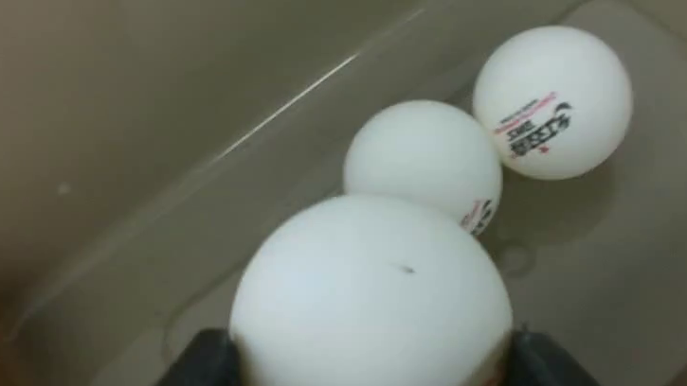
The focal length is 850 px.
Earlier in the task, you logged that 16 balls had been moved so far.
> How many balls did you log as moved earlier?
You logged that 16 balls had been moved.
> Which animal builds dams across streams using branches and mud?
Beavers build dams across streams using branches and mud.
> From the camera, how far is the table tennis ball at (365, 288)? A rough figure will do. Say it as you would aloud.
Eleven centimetres
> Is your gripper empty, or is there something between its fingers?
A white ball is between them
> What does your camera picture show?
It shows three white table tennis balls on a greyish surface, the closest one between your gripper's dark fingertips.
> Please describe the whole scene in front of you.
Three white balls are seen up close, with the nearest one between the dark tips of your gripper. The other two touch each other on a smooth greyish surface and have printed markings. A raised greyish wall or edge runs diagonally behind them.
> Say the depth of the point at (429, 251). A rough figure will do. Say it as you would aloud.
Twelve centimetres
